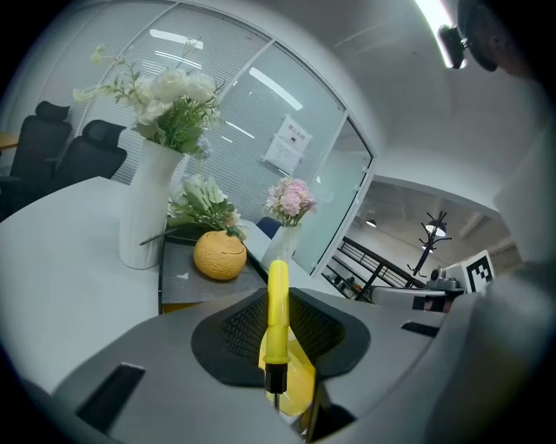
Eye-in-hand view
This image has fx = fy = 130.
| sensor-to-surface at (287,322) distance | 9.4 cm |
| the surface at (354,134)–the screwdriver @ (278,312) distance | 228.8 cm |
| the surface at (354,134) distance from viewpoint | 153.5 cm |
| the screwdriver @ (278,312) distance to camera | 9.7 cm |
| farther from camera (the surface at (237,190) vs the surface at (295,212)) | the surface at (237,190) |
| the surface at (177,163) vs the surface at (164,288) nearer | the surface at (164,288) |
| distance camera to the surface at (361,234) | 448.9 cm |
